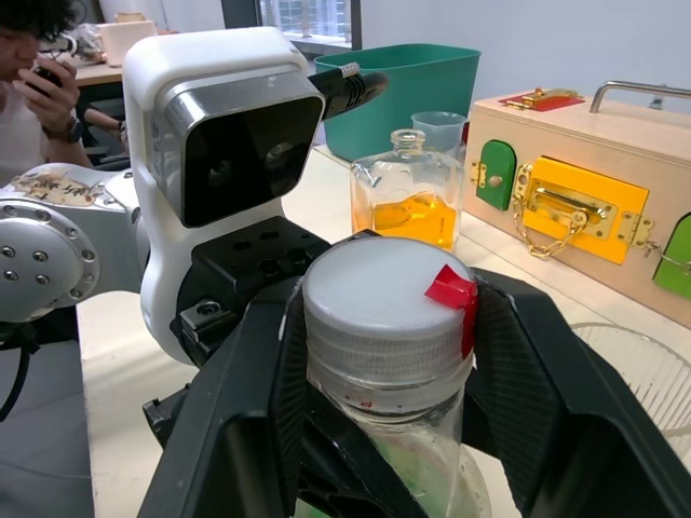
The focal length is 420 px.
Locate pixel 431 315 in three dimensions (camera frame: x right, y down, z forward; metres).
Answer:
(0.016, 0.011, 0.080)

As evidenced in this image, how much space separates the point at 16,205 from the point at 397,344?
18.3 cm

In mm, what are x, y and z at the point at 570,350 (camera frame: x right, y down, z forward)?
(34, 14, 63)

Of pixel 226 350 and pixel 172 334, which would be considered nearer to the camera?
pixel 226 350

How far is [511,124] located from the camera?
435 mm

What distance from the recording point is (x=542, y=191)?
0.413 meters

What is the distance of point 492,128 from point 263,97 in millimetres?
410

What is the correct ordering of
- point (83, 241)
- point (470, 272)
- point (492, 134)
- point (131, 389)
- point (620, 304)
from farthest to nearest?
point (492, 134) > point (620, 304) > point (131, 389) > point (83, 241) > point (470, 272)

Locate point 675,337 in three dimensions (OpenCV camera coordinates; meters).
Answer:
(0.261, 0.064, 0.330)

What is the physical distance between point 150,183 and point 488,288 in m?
0.093

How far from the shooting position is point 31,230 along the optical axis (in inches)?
7.03

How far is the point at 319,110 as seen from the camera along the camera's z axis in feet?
0.378

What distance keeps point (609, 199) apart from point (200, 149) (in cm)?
37.4

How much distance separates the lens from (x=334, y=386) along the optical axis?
0.086m

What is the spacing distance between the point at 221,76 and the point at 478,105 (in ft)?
1.391

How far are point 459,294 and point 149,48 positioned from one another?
8.5 centimetres

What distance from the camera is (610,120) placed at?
1.278 feet

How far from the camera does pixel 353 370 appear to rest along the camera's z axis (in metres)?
0.084

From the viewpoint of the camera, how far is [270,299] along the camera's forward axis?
0.272ft

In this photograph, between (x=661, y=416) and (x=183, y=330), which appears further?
(x=661, y=416)

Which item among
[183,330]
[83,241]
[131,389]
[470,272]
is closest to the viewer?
[470,272]

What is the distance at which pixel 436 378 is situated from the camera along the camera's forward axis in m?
0.085

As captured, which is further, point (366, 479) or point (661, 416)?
point (661, 416)
